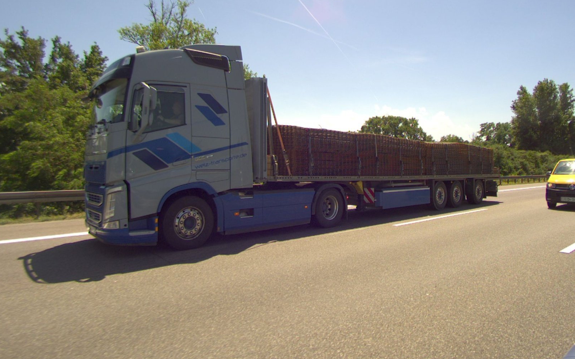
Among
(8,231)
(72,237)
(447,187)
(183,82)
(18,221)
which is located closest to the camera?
(183,82)

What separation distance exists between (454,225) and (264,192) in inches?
193

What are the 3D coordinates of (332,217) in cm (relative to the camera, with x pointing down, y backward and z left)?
(93, -901, -115)

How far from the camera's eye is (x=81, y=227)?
901 centimetres

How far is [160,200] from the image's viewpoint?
257 inches

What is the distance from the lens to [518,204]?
13832mm

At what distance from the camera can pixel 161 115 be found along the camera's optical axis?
249 inches

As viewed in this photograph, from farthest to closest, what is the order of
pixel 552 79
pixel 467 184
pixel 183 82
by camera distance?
1. pixel 552 79
2. pixel 467 184
3. pixel 183 82

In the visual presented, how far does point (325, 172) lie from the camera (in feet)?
29.8

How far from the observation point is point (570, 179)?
12.7 metres

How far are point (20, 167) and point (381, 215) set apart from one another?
12468 mm

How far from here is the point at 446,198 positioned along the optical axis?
1280cm

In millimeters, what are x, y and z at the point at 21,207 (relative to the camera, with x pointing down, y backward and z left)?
(883, -12064, 8705)

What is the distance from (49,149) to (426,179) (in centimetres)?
1337

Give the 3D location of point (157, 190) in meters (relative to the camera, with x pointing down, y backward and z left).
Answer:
(0.19, -6.69, 2.40)

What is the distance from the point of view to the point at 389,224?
30.2ft

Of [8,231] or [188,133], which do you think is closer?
[188,133]

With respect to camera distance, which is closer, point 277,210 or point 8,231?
point 277,210

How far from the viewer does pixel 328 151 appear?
9.51 m

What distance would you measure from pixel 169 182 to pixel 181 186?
0.78 ft

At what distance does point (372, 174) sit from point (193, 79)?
5.63 metres

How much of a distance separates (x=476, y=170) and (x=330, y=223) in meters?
8.81

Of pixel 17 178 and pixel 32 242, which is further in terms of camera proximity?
pixel 17 178
